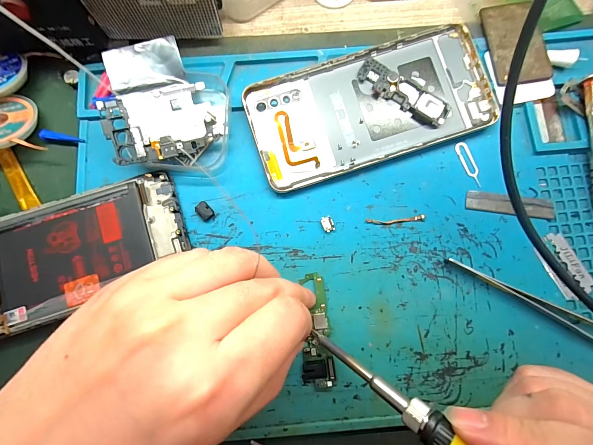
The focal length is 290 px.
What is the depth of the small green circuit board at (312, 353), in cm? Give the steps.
Opposite edges: (316, 273), (319, 391)
True size ≈ 7.3 cm
Apparent size = √((319 - 316)² + (391 - 273)²) = 118 px
Distance from the camera = focal length × true size / apparent size = 290 × 7.3 / 118 = 17.9 cm
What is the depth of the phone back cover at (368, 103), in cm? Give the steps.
Opposite edges: (255, 142), (483, 68)
True size ≈ 16.3 cm
Apparent size = √((483 - 255)² + (142 - 68)²) = 240 px
Distance from the camera = focal length × true size / apparent size = 290 × 16.3 / 240 = 19.7 cm
